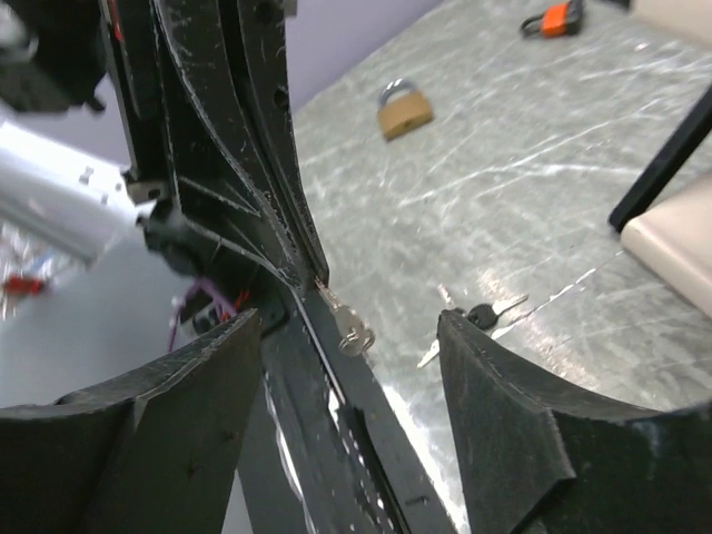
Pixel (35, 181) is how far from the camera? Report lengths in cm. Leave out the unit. 40.1
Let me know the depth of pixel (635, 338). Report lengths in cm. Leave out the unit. 33.1
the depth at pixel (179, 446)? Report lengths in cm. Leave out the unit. 8.5
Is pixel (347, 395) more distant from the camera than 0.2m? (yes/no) yes
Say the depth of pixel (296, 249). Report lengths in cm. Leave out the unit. 18.0
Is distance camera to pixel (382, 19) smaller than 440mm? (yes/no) no
